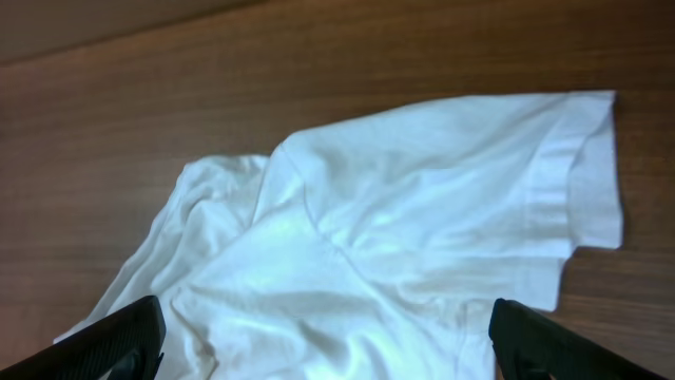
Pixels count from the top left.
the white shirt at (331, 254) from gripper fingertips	15 cm
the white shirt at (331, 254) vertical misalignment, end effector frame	down 7 cm
